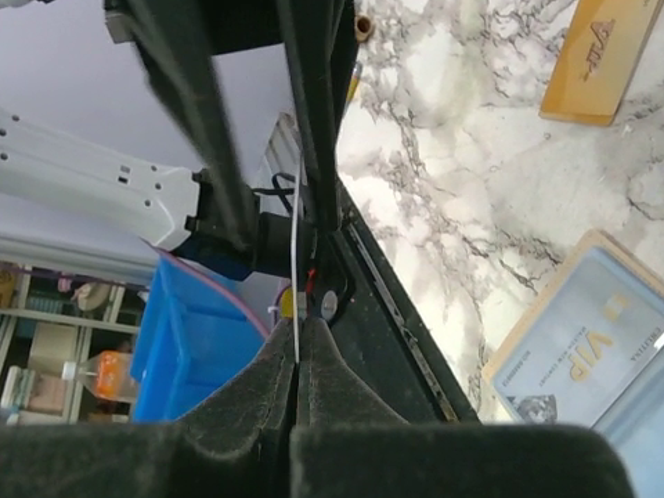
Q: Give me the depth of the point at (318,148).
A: Looks like 13.1cm.
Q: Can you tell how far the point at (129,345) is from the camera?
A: Depth: 262.9cm.
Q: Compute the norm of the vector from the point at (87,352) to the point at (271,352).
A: It's about 273.0cm.
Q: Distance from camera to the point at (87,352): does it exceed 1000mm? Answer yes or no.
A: yes
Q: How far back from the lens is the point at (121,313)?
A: 250.9cm, roughly.
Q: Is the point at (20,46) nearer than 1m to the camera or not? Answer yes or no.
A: yes
